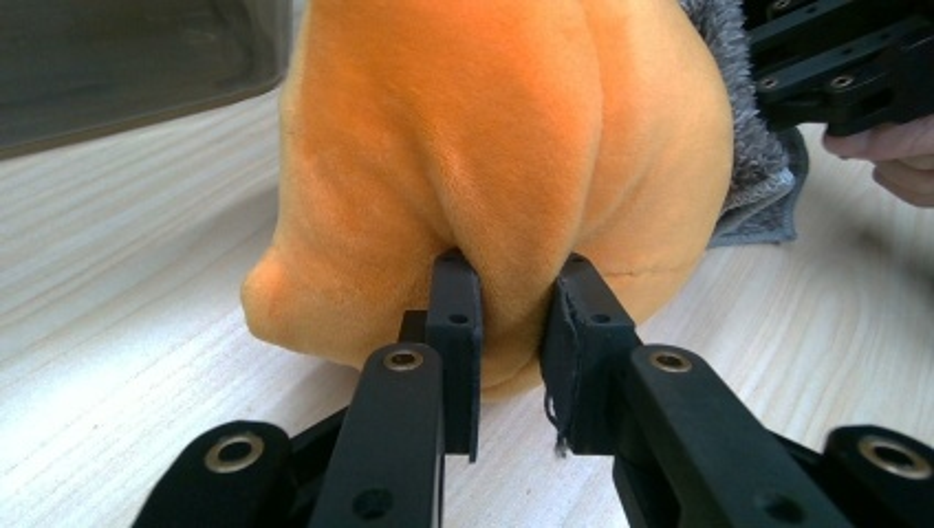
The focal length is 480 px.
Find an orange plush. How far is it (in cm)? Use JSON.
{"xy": [496, 166], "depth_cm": 8.5}
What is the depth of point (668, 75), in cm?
9.4
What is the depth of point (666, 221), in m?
0.112
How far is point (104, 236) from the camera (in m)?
0.164
